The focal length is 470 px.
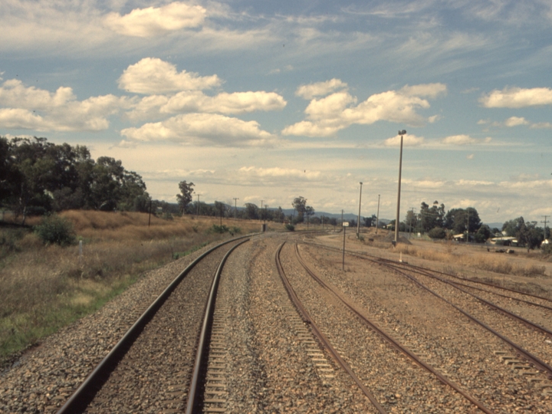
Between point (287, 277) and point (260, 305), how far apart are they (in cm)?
669

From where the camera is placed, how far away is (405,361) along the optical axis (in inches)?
352

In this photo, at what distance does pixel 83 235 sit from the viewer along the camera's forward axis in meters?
46.7

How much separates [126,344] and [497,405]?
6749mm

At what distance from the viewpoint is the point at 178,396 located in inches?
272

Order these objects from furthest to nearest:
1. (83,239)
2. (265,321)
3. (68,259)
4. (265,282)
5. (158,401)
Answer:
1. (83,239)
2. (68,259)
3. (265,282)
4. (265,321)
5. (158,401)

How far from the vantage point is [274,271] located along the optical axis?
884 inches

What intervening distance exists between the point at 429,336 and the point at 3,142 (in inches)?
1706

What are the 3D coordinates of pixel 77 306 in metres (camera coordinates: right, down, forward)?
(-6.03, 3.01, 14.51)

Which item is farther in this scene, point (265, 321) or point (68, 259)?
point (68, 259)

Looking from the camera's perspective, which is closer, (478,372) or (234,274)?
(478,372)

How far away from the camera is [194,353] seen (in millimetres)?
8945

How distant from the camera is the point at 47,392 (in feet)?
22.9

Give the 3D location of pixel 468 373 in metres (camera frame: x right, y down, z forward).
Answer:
(3.43, 2.97, 8.35)

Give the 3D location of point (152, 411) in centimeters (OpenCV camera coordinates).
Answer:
(-165, 274, 639)

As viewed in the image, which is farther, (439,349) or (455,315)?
(455,315)

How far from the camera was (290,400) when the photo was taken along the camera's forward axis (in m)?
6.84

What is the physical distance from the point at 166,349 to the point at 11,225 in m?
48.1

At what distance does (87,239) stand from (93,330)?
3488 centimetres

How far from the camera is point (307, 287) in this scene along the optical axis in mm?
17695

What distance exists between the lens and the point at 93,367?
8.05 m

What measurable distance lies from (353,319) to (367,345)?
8.21 ft

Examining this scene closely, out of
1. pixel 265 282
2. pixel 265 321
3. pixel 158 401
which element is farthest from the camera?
pixel 265 282
